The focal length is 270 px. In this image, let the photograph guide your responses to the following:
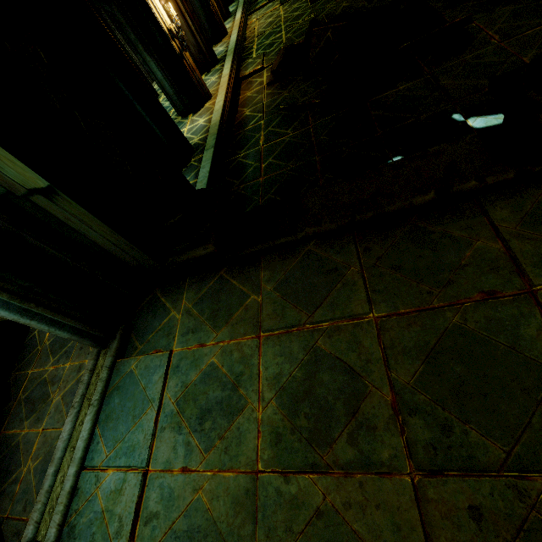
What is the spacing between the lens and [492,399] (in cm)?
179

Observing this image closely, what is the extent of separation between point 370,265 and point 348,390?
117cm

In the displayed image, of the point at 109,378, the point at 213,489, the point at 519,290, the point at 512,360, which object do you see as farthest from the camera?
the point at 109,378

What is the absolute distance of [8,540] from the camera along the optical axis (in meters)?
3.26

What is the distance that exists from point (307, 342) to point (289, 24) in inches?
474

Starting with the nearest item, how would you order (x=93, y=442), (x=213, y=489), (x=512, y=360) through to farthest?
(x=512, y=360), (x=213, y=489), (x=93, y=442)

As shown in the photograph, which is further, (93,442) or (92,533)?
(93,442)

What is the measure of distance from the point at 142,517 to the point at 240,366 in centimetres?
142

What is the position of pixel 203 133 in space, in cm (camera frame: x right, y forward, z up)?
(-180, 726, 369)

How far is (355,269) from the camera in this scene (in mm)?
2627

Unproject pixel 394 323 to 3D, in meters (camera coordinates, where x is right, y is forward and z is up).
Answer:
(1.04, 2.29, -0.44)

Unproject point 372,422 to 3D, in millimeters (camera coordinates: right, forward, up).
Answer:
(735, 1968, -1098)

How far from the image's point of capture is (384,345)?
2.22 metres

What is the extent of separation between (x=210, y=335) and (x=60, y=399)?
3093 mm

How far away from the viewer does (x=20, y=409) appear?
4.43 meters

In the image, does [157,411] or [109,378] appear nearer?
[157,411]

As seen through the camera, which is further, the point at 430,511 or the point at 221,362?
the point at 221,362

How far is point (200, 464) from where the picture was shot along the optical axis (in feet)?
7.57

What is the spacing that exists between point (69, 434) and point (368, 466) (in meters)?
3.11

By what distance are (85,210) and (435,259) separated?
330 centimetres

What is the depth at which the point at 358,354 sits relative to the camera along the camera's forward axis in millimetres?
2248

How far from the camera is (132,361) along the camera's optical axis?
10.5 ft

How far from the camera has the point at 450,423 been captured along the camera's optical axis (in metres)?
1.81
